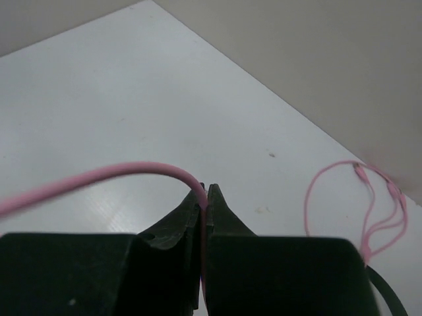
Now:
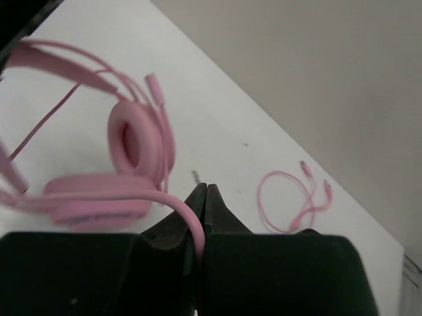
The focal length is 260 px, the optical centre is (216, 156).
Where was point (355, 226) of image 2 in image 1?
out of view
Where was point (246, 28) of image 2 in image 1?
[262, 23]
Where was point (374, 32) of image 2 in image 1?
out of view
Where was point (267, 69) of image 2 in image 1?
[293, 65]
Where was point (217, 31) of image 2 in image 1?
[236, 32]
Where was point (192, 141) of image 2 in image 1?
[206, 157]
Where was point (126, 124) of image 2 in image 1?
moved
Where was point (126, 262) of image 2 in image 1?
on the gripper
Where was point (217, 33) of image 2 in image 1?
[236, 35]
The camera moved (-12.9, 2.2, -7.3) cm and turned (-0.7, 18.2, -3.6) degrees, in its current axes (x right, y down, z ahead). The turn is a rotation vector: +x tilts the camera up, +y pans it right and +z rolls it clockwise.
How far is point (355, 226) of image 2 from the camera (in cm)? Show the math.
Same point in image 1: out of view, so can't triangulate
Depth by eye ≈ 66.4 cm
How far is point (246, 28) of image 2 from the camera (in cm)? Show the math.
Same point in image 1: (262, 23)
Lens distortion: small
Corrected for the turn = (262, 23) rotated by (0.7, -18.2, 3.6) degrees = (187, 21)
Parallax in x = 187 − 246 = -59 px
Pixels from centre = 187 − 216 = -29 px
Depth = (focal length × move right − pixels from centre × move ahead) / parallax = (260 × (-12.9) − (-29) × (-7.3)) / (-59) = (-3354 − 211.7) / (-59) = -3565.7 / (-59) = 60.4 cm
